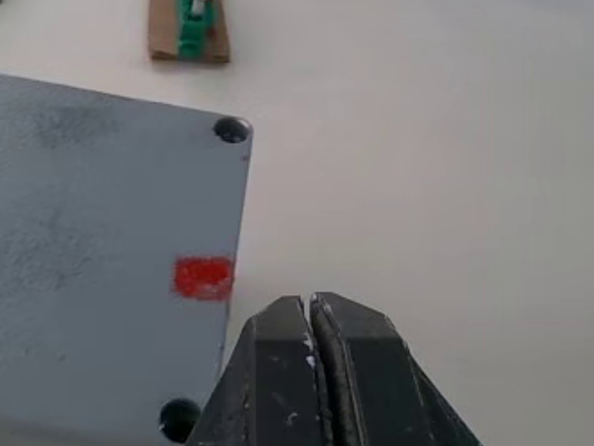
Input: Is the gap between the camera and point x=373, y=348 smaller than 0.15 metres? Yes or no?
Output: yes
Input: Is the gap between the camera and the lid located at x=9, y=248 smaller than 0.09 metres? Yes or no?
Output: no
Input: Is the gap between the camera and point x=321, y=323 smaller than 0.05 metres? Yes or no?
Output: no
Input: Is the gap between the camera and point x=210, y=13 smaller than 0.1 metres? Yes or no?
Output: no
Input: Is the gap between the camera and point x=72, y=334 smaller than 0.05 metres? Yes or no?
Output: no
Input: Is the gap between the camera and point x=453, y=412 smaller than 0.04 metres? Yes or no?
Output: no
